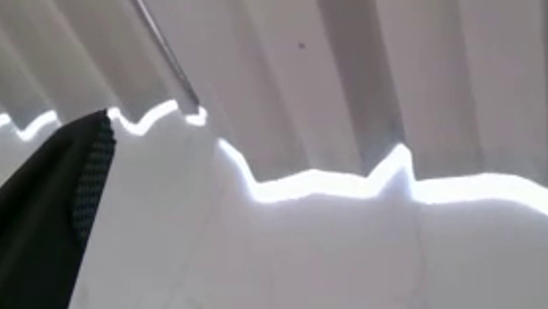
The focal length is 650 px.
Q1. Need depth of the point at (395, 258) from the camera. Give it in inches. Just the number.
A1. 49.0

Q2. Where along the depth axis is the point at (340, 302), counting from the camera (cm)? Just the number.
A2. 122.5

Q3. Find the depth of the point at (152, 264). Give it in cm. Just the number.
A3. 141.9

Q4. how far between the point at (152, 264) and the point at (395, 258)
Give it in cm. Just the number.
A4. 53.2

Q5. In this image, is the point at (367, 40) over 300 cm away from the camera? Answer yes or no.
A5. no

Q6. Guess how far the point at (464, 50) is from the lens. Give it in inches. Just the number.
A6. 45.7

